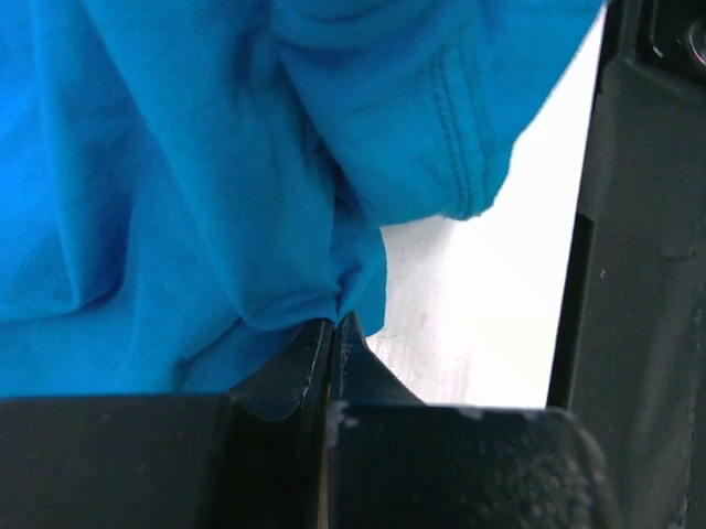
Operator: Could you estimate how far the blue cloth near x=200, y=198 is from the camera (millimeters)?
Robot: Estimated at 106 mm.
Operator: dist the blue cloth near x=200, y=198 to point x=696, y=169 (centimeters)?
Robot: About 23.9 cm, straight-line.
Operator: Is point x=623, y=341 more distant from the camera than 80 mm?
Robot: Yes
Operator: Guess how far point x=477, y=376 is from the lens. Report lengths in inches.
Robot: It's about 6.8 in away.
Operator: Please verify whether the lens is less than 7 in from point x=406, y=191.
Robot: Yes
